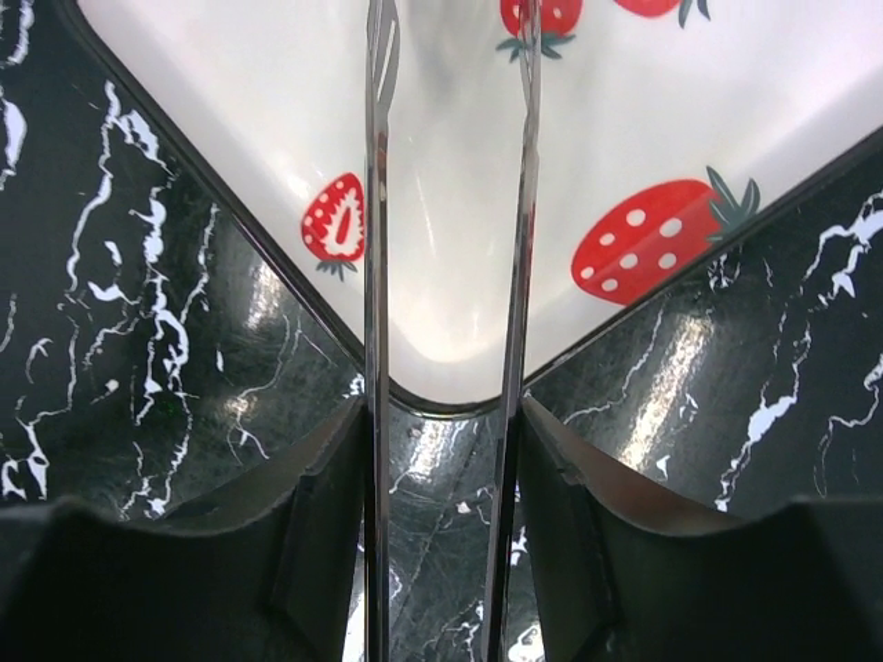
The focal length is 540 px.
The gripper must shift which way to line up with the tray @ (687, 111), left or right? That's right.
Along the approach axis only, how far from the fingertips to the tray @ (687, 111) (millimetres)? About 129 millimeters.
